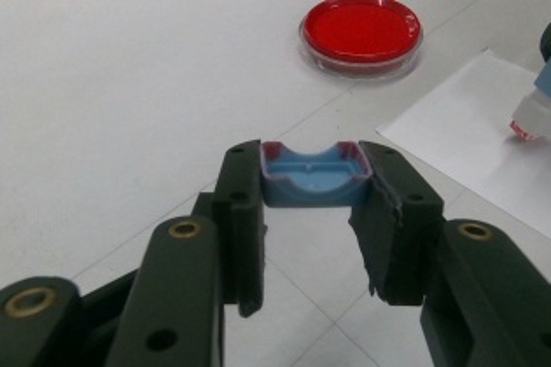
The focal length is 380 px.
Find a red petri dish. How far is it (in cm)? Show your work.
Location: (361, 34)
Edge pixels: (303, 37), (420, 37)
Size in the image = 420 − 303 = 117 px
Actual size ≈ 7.4 cm
Depth = focal length × actual size / size in the image = 380 × 7.4 / 117 = 24.0 cm
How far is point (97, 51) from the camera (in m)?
0.263
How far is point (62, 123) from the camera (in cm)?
22.1
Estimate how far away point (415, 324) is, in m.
0.148
